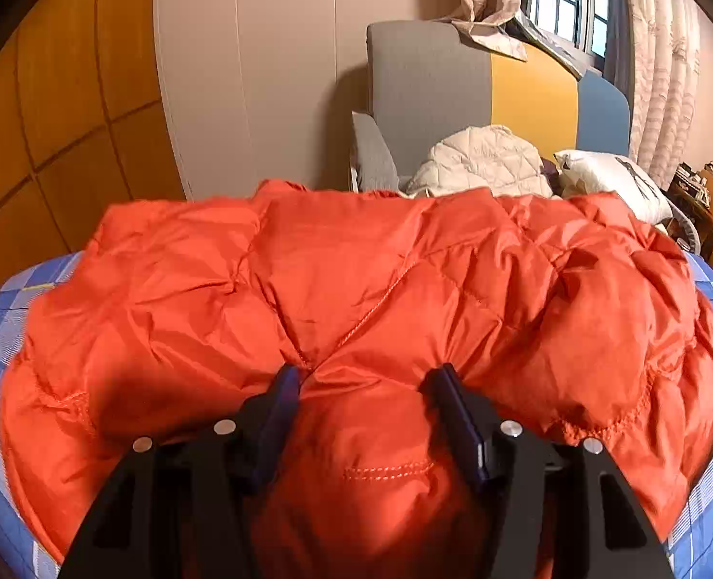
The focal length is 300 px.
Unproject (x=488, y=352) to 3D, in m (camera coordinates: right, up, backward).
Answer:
(0.054, -0.026, -0.112)

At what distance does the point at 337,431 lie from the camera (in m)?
0.086

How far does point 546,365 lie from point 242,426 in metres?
0.107

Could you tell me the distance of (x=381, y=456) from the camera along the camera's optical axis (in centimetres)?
7.9

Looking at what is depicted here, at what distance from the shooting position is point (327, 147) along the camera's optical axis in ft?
3.922

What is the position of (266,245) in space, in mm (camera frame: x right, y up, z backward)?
(-43, 21, -137)

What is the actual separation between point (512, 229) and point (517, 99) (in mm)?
940

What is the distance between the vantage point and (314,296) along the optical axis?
0.120 m

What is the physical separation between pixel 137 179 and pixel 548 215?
133.4 centimetres

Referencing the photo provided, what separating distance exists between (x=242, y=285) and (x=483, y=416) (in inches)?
4.27

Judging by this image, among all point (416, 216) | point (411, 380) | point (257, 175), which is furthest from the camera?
point (257, 175)

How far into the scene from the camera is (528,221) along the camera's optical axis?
149 mm

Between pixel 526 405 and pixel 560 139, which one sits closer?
pixel 526 405

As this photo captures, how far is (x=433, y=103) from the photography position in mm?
752

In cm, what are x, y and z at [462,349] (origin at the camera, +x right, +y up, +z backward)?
(4.3, -2.4, -11.4)

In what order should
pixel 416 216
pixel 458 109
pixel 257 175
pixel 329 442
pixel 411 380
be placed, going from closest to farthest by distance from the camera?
pixel 329 442
pixel 411 380
pixel 416 216
pixel 458 109
pixel 257 175

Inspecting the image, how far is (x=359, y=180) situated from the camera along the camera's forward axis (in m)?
0.498

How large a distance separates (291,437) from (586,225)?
202 millimetres

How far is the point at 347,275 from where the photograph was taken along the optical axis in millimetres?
125

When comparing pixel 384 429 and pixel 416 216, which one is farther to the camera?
pixel 416 216

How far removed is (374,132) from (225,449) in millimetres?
740

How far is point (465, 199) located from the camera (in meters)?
0.161

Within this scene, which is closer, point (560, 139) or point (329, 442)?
point (329, 442)
